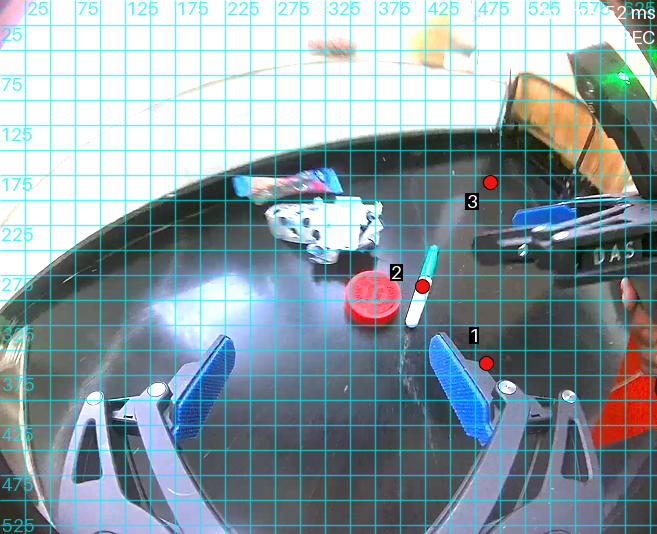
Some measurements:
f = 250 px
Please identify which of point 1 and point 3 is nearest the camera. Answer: point 1
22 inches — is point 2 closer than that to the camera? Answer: yes
